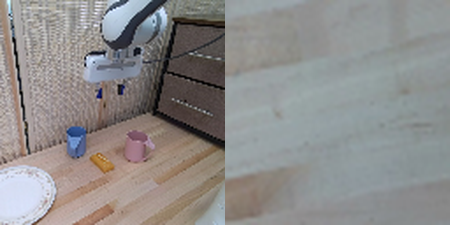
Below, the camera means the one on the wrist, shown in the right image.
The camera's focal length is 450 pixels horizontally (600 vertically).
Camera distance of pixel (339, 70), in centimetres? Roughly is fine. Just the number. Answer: 37
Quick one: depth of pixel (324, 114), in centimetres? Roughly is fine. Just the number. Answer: 38
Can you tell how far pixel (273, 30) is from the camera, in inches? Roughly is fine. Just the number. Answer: 14
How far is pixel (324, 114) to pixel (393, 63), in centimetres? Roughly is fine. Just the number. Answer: 7
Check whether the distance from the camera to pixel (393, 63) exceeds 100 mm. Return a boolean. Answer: true
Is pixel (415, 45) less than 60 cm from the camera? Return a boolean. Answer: true
